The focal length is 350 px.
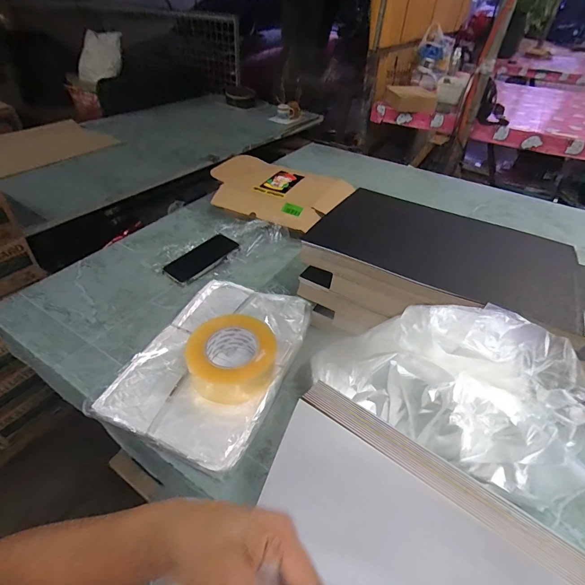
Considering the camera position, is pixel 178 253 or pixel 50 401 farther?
pixel 50 401

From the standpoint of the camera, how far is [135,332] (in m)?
0.66

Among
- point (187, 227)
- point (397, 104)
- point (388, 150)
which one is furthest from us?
point (388, 150)

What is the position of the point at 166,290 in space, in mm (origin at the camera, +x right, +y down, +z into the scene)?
(-265, -3, 741)

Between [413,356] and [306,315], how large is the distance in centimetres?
23.4

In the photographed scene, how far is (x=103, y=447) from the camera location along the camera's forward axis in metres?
1.51

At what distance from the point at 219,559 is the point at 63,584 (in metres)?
0.14

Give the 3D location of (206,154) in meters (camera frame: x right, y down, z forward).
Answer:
(-0.420, -0.672, 1.717)

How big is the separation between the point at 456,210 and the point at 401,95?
1338mm

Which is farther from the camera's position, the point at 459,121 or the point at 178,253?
the point at 459,121

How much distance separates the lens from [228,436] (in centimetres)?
47.4

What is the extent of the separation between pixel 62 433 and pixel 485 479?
159.5cm

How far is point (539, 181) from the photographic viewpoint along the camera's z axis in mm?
2315

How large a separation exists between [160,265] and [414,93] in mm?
1898

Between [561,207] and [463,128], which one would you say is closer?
[561,207]

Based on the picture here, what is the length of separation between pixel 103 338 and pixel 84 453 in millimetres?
1139

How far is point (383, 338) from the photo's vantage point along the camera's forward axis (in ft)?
1.74

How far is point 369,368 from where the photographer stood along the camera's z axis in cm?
48.0

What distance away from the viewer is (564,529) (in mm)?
422

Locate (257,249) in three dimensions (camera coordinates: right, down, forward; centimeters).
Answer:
(-8.3, -10.2, 82.6)

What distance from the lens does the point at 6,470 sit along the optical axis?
4.468ft

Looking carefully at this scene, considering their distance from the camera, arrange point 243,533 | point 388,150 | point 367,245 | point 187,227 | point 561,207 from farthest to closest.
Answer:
point 388,150
point 561,207
point 187,227
point 367,245
point 243,533

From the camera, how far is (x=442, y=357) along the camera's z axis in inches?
18.05
